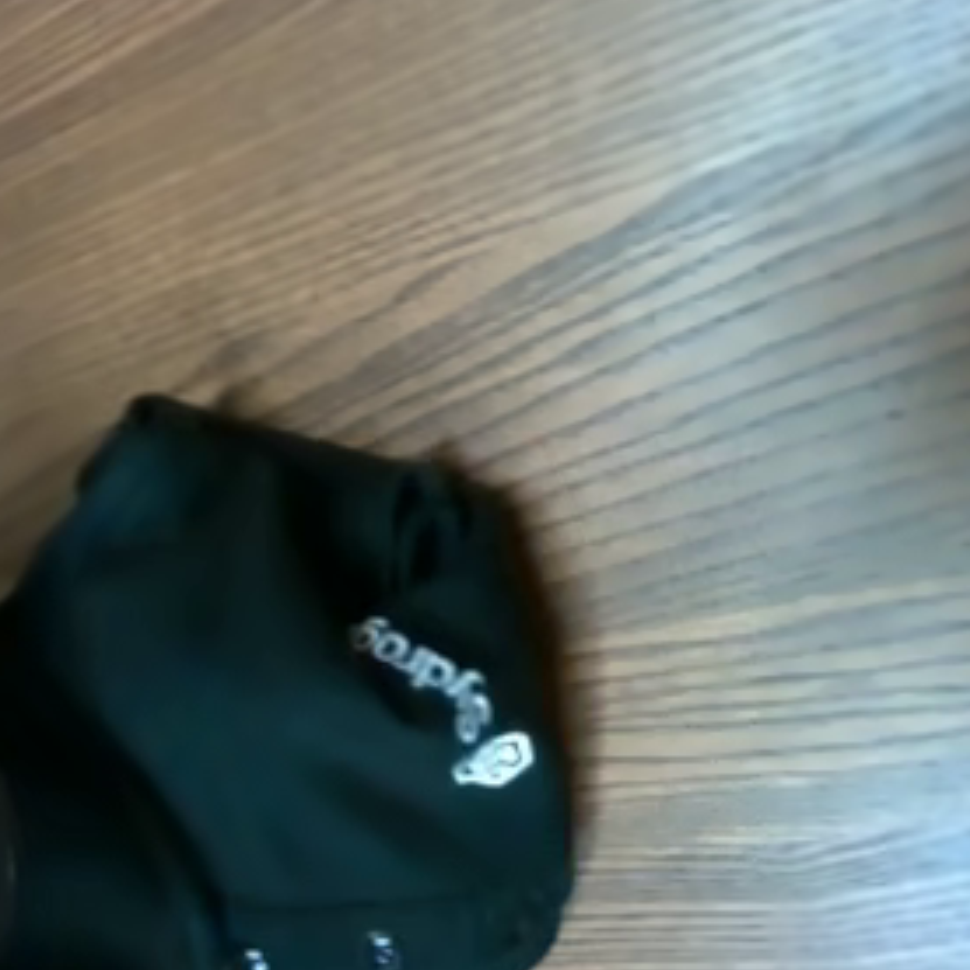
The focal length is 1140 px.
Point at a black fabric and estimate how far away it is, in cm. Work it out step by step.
Position in the image: (250, 537)
Edges: (163, 799), (519, 563)
Span in pixels = √((519 - 163)² + (799 - 563)²) = 427 px
True span ≈ 12.1 cm
Distance = focal length × true span / span in pixels = 1140 × 12.1 / 427 = 32.3 cm
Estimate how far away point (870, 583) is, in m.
0.307
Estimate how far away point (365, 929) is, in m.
0.320
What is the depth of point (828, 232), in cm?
29.1
